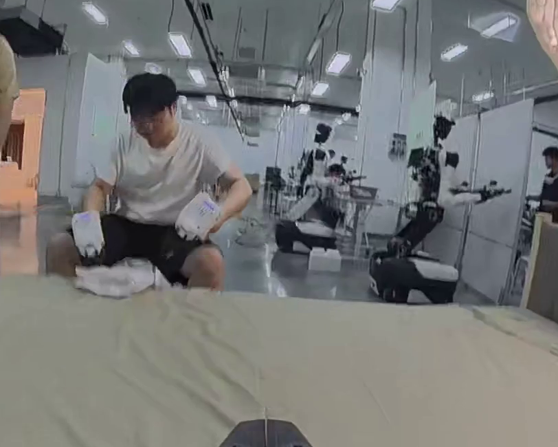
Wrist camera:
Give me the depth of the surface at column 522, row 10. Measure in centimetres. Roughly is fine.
590 centimetres
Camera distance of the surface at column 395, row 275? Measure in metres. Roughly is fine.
2.85 metres
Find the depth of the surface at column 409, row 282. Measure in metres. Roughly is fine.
2.80 metres
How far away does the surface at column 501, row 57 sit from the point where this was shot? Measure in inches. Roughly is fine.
259 inches
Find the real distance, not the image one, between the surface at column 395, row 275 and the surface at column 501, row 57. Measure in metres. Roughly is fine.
6.37 metres
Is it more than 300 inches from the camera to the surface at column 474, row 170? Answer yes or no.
no
